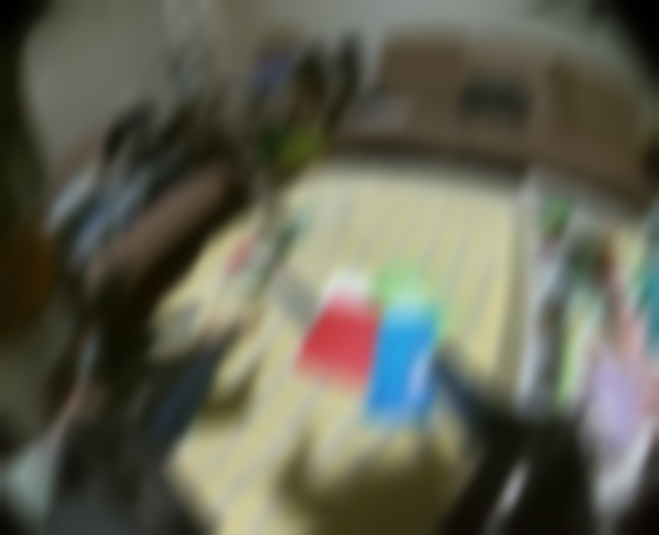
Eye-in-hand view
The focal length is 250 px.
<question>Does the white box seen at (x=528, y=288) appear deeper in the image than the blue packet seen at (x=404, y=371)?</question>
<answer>no</answer>
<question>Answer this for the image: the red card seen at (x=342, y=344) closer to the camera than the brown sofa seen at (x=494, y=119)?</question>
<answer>yes</answer>
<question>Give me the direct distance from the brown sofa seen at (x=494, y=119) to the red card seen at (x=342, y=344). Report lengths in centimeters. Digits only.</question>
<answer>129.6</answer>
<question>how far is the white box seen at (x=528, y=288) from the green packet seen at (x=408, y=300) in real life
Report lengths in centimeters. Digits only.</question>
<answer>15.2</answer>
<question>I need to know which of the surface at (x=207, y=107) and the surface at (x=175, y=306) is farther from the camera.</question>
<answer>surface at (x=207, y=107)</answer>
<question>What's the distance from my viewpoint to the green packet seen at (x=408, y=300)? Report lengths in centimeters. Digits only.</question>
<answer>29.7</answer>
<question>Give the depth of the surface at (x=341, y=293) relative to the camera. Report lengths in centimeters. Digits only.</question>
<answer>33.9</answer>
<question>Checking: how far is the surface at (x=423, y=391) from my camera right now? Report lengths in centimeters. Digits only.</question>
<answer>20.9</answer>
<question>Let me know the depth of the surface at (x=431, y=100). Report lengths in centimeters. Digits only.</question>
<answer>112.7</answer>
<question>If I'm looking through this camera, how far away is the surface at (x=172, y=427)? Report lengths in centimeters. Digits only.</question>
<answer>6.1</answer>
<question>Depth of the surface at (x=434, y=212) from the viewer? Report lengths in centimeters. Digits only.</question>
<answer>41.5</answer>
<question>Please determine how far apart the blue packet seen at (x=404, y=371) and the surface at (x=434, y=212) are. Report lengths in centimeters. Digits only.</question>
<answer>30.0</answer>
